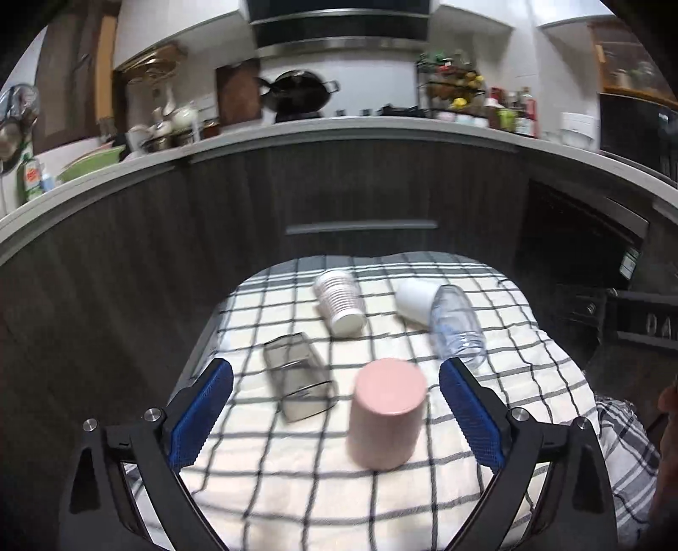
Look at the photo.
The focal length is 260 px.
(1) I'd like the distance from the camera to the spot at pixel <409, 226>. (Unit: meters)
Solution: Measured from the camera, the spot at pixel <409, 226> is 0.975 m away.
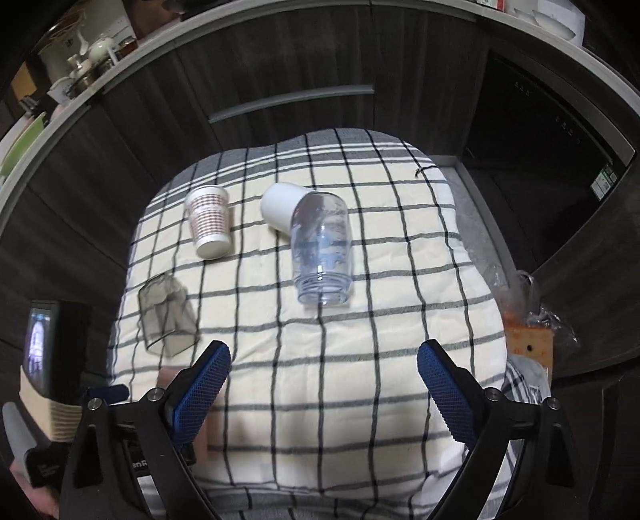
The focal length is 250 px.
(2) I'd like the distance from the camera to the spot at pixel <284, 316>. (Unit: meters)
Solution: Measured from the camera, the spot at pixel <284, 316> is 0.294 m away.
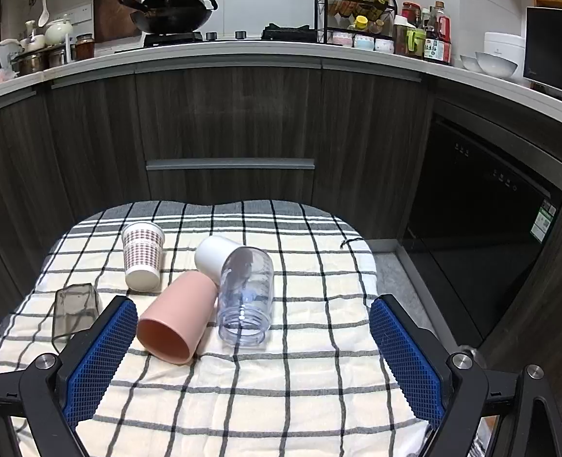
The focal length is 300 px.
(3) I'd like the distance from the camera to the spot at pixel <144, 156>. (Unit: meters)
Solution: Measured from the camera, the spot at pixel <144, 156> is 0.951 m away.
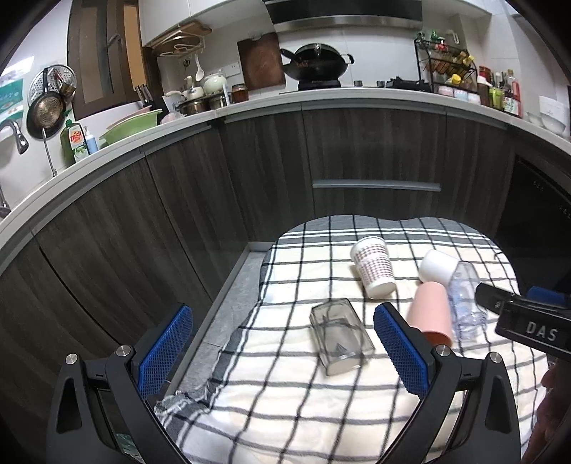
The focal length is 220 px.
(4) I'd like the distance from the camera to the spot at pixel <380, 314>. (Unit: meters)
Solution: Measured from the camera, the spot at pixel <380, 314> is 0.100 m away.
